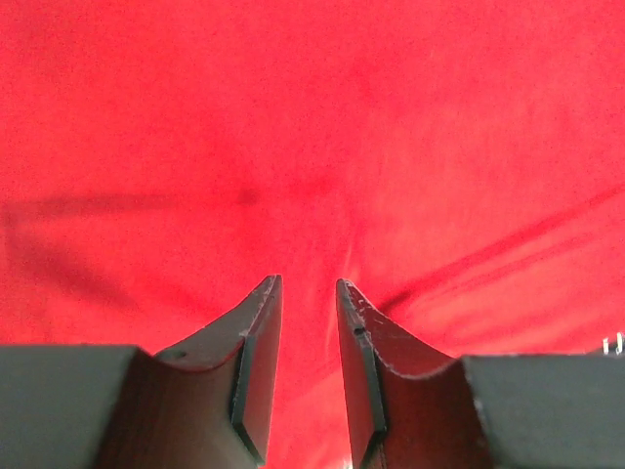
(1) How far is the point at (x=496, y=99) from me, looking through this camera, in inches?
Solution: 9.9 inches
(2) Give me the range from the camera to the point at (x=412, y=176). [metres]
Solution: 0.250 metres
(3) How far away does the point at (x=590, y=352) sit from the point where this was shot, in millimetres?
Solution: 319 millimetres
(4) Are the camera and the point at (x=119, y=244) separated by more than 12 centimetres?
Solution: yes
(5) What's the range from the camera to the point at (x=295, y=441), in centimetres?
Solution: 27.4 centimetres
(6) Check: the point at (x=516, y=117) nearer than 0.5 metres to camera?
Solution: yes
